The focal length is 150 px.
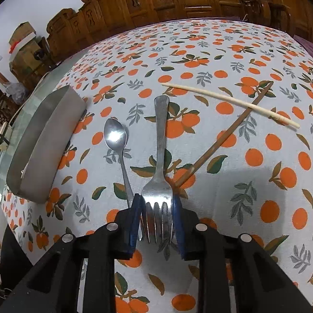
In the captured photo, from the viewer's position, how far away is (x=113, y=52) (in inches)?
14.24

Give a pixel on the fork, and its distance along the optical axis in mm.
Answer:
(159,166), 143 mm

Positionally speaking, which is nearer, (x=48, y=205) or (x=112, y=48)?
(x=48, y=205)

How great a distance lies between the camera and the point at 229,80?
173 millimetres

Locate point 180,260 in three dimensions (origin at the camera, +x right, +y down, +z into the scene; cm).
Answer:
(2.1, 8.8, 10.2)

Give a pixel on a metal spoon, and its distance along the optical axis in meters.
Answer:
(115,136), 0.174 meters

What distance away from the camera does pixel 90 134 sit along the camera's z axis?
0.675 ft

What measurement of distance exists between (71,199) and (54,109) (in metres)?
0.236

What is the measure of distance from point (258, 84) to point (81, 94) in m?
0.340

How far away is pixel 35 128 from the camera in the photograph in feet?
0.785

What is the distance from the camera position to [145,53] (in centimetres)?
28.4

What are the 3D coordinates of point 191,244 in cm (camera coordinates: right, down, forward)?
(1.9, 4.6, 6.6)

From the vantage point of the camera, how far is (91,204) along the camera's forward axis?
153mm

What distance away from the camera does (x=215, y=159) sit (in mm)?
133

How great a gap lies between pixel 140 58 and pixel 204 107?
21.5 cm

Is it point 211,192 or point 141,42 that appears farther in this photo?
point 141,42

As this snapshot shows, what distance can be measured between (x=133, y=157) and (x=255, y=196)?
0.428 feet

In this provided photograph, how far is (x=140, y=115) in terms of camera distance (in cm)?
18.9

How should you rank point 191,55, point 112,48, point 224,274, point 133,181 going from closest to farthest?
point 224,274
point 133,181
point 191,55
point 112,48
